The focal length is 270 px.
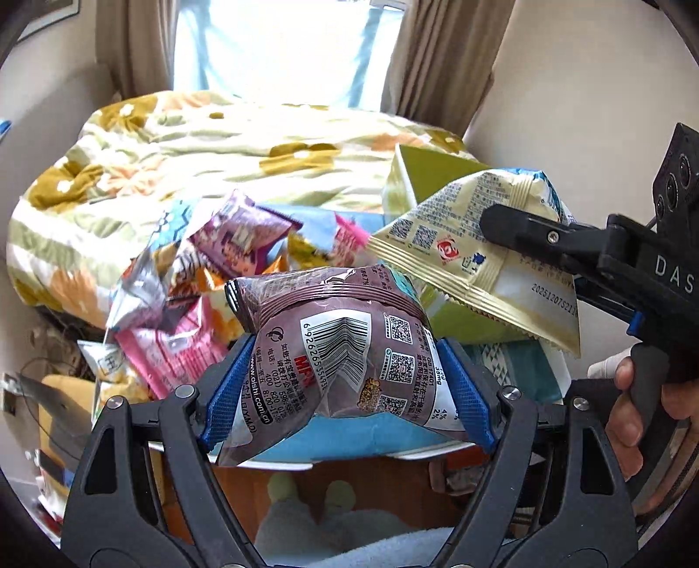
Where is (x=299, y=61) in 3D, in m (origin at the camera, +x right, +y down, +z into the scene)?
(-0.253, -1.055, 1.067)

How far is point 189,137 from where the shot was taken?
0.81 meters

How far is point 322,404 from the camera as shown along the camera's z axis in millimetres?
91

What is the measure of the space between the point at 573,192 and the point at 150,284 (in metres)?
1.10

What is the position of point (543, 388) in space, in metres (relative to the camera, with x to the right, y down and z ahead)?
(0.296, 0.182, 0.298)

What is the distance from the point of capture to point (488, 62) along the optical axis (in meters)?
0.95

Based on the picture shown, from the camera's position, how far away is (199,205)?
1.384 ft

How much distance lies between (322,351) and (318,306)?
0.051 ft

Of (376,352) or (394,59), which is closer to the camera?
(376,352)

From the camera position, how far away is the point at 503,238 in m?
0.10

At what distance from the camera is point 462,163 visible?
44.4cm

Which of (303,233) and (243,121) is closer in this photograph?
(303,233)

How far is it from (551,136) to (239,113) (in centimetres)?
125.3

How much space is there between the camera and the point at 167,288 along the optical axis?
0.844ft

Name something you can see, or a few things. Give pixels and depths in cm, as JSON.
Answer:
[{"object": "flowered quilt", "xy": [174, 148], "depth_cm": 77.9}, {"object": "brown snack bag", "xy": [336, 349], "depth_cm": 8.3}]

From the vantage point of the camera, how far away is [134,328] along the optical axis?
8.19 inches

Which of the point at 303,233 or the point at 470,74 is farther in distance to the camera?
the point at 470,74

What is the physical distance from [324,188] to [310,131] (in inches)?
14.02
